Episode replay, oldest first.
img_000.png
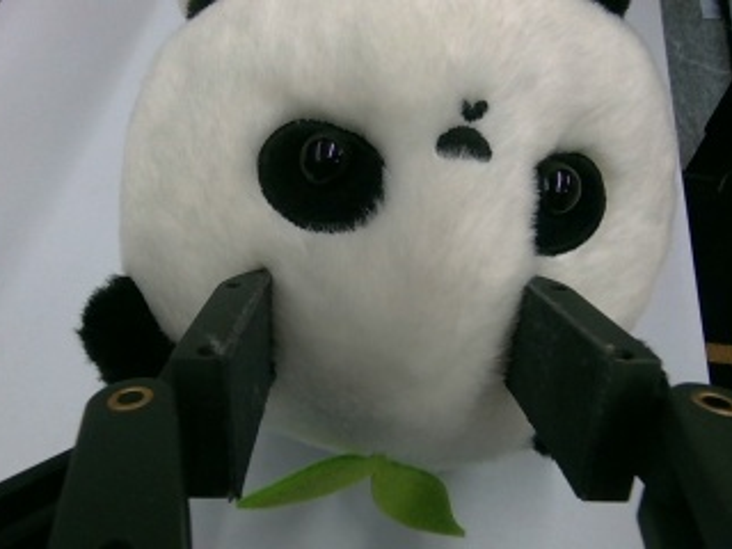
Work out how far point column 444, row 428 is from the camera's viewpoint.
102 mm.

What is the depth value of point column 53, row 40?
237 mm.

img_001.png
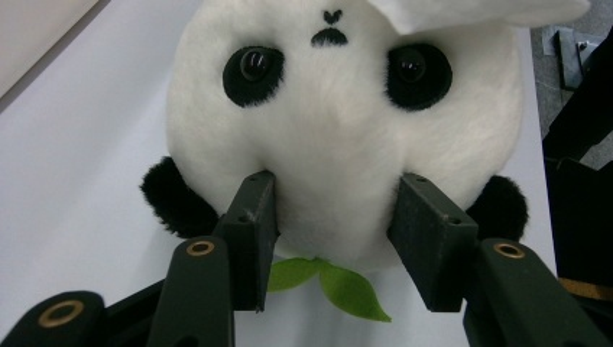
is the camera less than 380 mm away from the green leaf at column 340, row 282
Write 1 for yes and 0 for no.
1

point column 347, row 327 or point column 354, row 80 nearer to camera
Point column 354, row 80.

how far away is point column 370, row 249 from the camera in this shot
104 mm.

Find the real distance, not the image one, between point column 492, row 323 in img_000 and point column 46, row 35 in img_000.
266 mm.

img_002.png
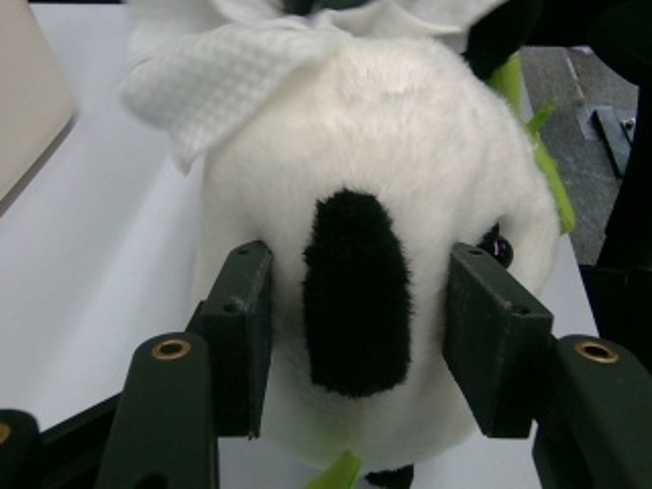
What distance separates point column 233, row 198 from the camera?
100 mm.

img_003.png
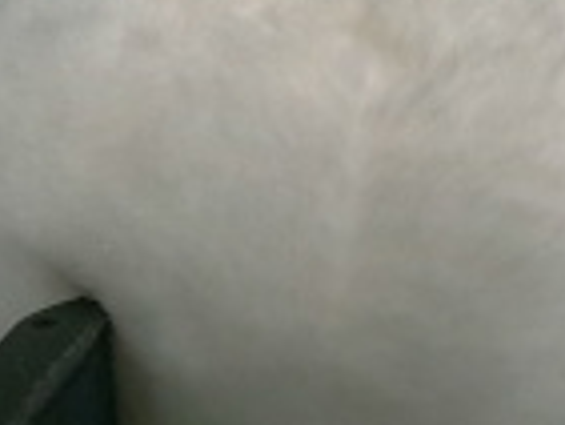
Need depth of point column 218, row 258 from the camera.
89 mm.

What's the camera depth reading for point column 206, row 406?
95 mm.

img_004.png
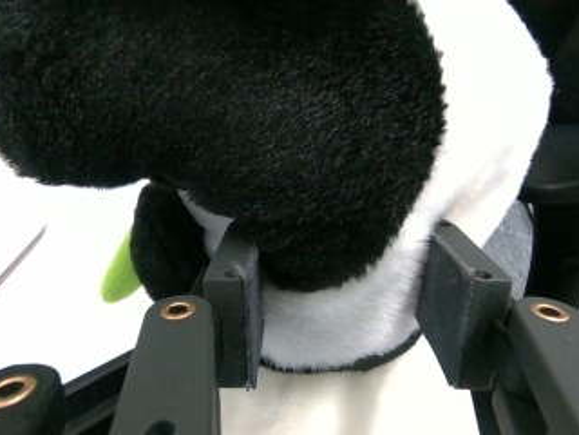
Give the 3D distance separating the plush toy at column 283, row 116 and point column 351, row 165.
21 mm.

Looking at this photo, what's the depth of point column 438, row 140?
100 mm.

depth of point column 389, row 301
102 mm.

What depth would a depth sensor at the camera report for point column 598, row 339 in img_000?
71 mm.

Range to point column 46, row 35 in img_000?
239 mm.

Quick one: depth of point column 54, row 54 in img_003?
96 mm.

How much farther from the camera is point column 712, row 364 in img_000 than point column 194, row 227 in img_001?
149 mm.

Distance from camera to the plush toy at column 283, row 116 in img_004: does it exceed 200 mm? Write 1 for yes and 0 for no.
0

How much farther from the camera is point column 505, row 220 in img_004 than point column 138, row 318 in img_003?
1158 mm.

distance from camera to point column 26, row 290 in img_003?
101 mm.

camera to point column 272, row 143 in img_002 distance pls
95 mm.

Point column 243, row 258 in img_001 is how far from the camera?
71 mm.

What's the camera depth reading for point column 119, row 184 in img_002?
279 mm.

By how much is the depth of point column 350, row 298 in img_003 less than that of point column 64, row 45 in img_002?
296 mm.

